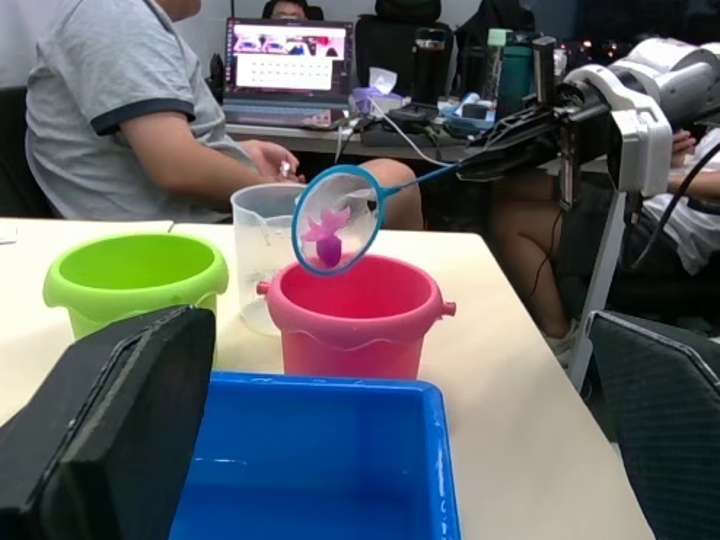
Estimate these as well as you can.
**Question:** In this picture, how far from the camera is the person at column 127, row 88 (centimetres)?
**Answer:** approx. 89.3 cm

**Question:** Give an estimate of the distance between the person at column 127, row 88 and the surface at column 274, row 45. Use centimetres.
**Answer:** approx. 74.2 cm

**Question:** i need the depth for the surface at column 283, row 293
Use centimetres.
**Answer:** approx. 39.0 cm

